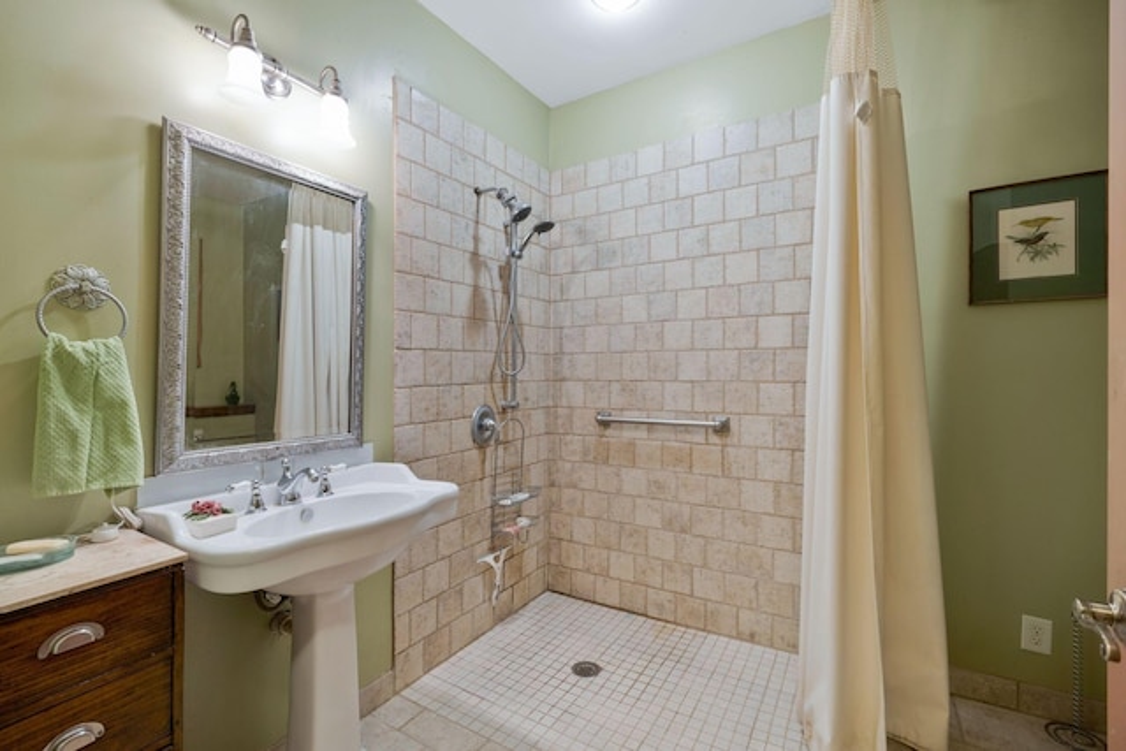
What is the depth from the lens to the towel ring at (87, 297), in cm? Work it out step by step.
Opposite edges: (35, 314), (128, 314)
Real span parallel to the image plane ≈ 21.6 cm
Span in the image = 128 - 35 = 93 px
Focal length ≈ 520 px
Distance from the camera = focal length × real span / span in the image = 520 × 21.6 / 93 = 120.8 cm
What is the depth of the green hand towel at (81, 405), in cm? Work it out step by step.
Opposite edges: (89, 339), (89, 492)
Real span parallel to the image plane ≈ 34.1 cm
Span in the image = 492 - 339 = 153 px
Distance from the camera = focal length × real span / span in the image = 520 × 34.1 / 153 = 115.9 cm
